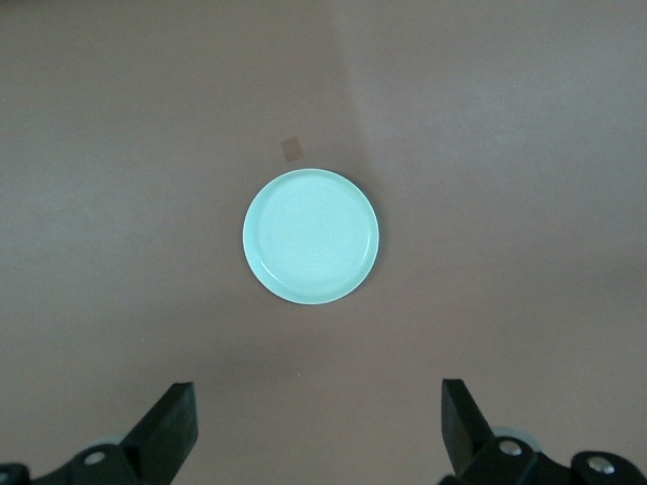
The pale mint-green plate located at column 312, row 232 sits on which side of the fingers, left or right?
Left
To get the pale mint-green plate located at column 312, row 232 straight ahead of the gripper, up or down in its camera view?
Up
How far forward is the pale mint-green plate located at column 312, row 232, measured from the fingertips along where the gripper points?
0.420 m
